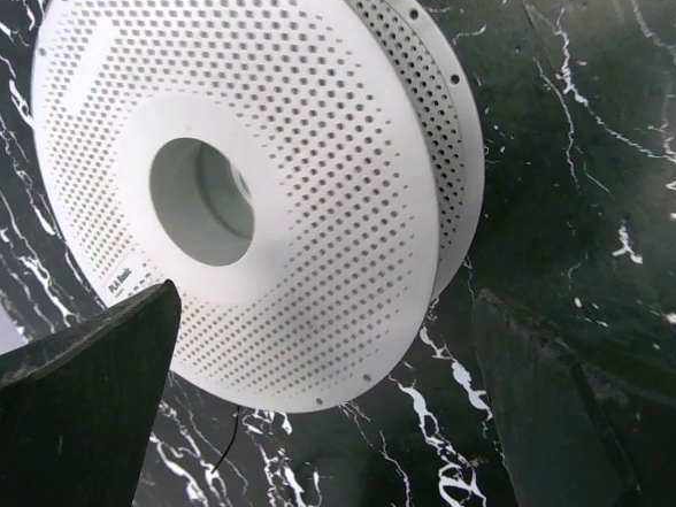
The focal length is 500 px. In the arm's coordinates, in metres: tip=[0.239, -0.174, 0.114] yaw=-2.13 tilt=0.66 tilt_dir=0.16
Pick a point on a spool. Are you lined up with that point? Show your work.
Spool: at (312, 243)
Spot straight below the gripper: (358, 261)
Error right in the image ≈ -0.018 m
Error up in the image ≈ 0.003 m
Image right, in the arm's axes = (cos(yaw), sin(yaw)) = (cos(-2.13), sin(-2.13)) = (-0.531, -0.848)
Image up, in the arm's axes = (-sin(yaw), cos(yaw)) = (0.848, -0.531)
Move = error right × image right + error up × image up = -0.018 × (-0.531, -0.848) + 0.003 × (0.848, -0.531) = (0.012, 0.014) m
Target = tip + move = (0.239, -0.174) + (0.012, 0.014) = (0.251, -0.160) m
Distance to move = √(0.012² + 0.014²) = 0.018 m
Lined up (within 0.02 m)? 0.018 < 0.02, so yes
